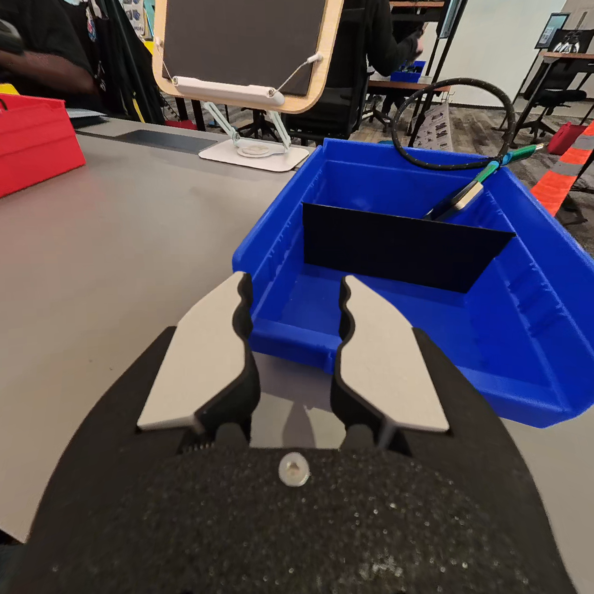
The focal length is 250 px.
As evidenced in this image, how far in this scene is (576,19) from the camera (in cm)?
392.8

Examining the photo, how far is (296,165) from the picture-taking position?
549 mm

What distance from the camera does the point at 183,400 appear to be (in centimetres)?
6.5

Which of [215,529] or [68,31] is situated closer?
[215,529]

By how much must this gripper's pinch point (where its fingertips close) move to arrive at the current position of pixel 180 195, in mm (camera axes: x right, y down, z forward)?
(-200, -164, 285)

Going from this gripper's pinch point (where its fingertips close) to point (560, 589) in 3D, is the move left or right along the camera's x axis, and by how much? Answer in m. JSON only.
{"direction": "right", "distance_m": 0.042}

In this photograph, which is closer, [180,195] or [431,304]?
[431,304]

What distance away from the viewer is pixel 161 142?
2.065ft

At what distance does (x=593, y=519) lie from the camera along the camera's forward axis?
0.15 meters

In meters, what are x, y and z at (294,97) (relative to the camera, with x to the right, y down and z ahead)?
(-0.004, -0.330, 0.413)

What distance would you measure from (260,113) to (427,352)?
3423 millimetres

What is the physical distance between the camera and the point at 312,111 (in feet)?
5.39

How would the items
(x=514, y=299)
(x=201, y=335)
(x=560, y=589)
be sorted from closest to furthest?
(x=560, y=589) < (x=201, y=335) < (x=514, y=299)

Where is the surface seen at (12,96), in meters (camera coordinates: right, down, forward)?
(-0.524, -0.369, 0.459)

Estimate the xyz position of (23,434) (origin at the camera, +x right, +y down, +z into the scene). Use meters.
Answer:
(-0.185, 0.093, 0.168)

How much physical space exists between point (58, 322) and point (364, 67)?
1.93m

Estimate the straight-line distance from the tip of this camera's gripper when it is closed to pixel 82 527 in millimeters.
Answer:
117

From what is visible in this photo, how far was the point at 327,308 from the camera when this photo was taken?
254mm

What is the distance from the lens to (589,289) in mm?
148

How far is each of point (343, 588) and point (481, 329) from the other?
0.25 m

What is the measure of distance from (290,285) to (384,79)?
2.23m

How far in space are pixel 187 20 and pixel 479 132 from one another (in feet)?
15.64

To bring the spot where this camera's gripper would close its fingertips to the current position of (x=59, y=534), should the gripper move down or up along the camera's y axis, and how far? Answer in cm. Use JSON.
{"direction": "down", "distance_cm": 5.2}

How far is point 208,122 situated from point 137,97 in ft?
8.98

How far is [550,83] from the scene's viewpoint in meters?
3.00

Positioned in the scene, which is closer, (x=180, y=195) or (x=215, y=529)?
(x=215, y=529)

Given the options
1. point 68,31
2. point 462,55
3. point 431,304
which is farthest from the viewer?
point 462,55
